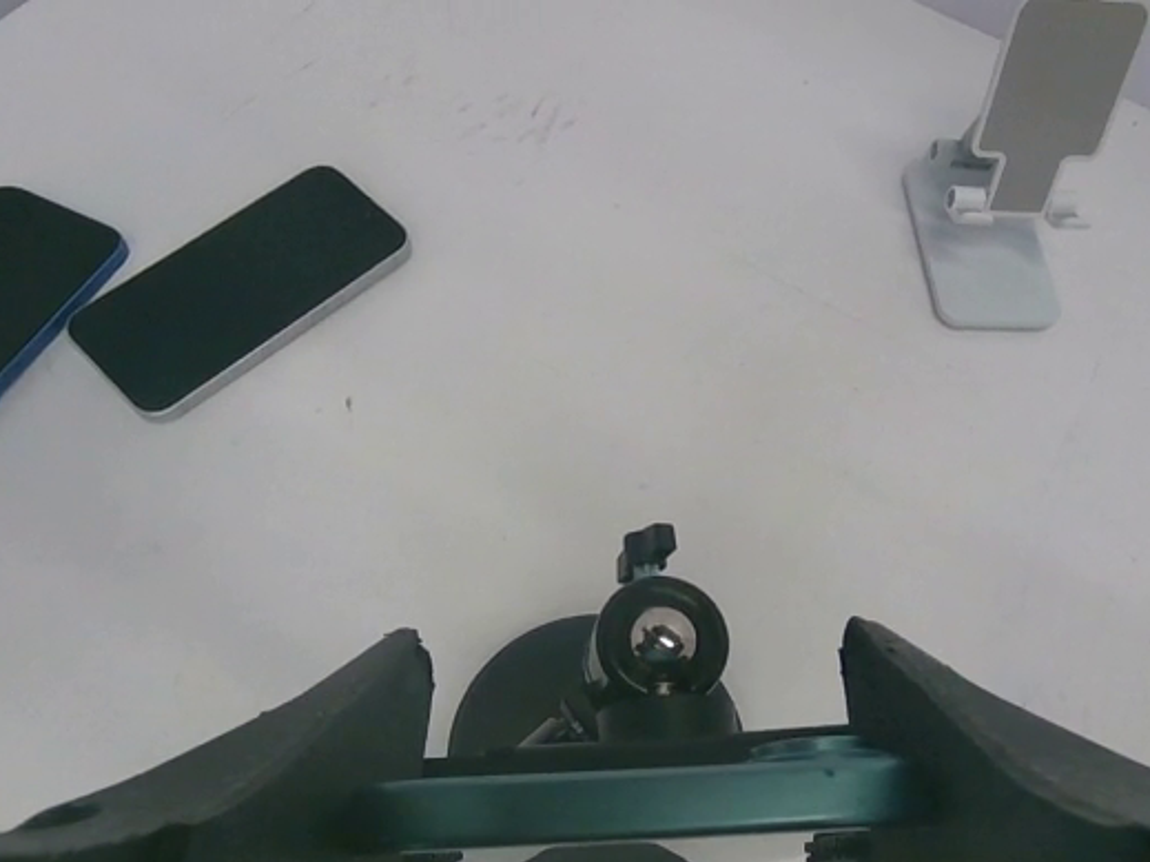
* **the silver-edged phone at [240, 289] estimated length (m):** 0.14
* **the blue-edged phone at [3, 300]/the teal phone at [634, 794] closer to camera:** teal phone
